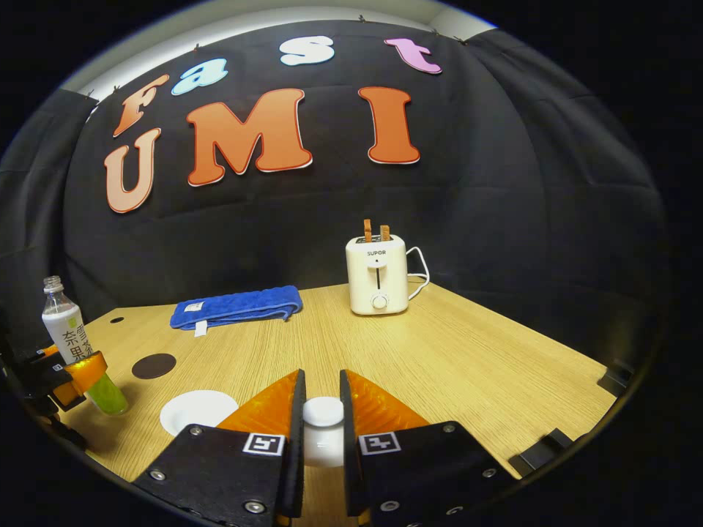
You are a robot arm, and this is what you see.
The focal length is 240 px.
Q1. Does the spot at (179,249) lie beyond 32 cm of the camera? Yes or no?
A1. Yes.

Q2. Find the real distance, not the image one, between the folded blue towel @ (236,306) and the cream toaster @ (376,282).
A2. 38.3 cm.

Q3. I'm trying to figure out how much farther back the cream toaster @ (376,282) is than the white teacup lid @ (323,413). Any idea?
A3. 40.4 cm.

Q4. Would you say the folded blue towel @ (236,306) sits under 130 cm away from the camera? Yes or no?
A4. Yes.

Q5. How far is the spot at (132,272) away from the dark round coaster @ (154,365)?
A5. 57.4 cm.

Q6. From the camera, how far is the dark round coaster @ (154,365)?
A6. 28.7 cm.

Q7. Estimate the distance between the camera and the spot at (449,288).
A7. 84.0 cm.

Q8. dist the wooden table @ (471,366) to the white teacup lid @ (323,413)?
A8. 26.9 cm.

